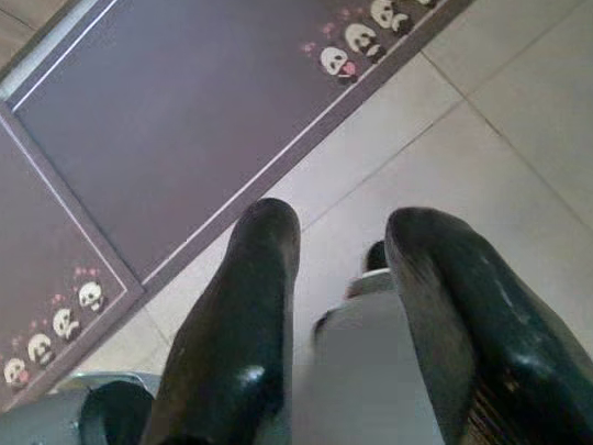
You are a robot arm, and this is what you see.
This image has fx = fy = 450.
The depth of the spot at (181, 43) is 71.8 cm.
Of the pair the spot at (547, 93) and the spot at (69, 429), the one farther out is the spot at (547, 93).
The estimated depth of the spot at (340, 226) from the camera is 65.3 cm.
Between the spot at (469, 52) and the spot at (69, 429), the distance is 63.3 cm.
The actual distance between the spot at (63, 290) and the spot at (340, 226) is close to 47.9 cm.
